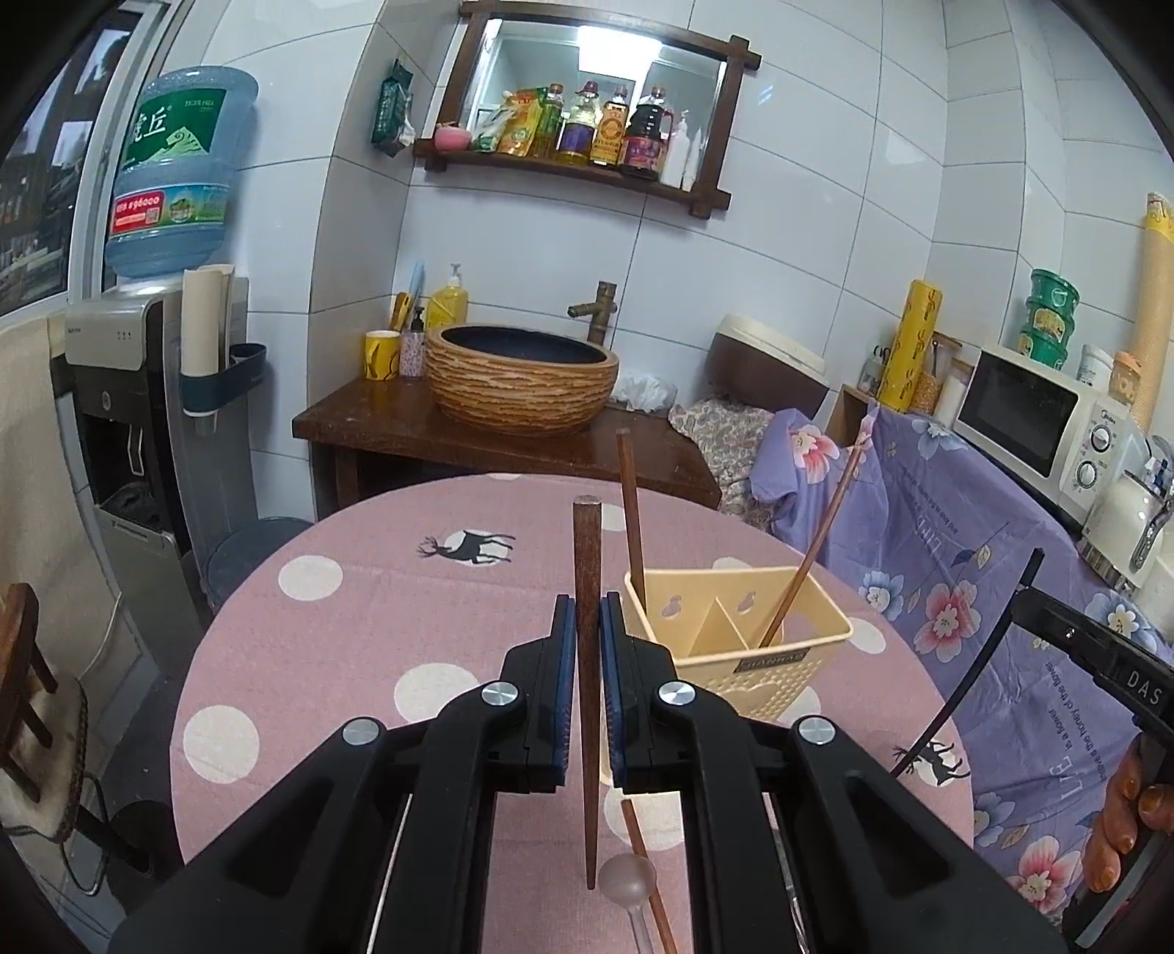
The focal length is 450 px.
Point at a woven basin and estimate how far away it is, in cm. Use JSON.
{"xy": [503, 379], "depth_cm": 69.8}
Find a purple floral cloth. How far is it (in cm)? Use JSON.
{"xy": [935, 534], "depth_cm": 71.7}
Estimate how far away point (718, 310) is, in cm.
105.9
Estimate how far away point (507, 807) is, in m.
0.244
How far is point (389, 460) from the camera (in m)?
0.785
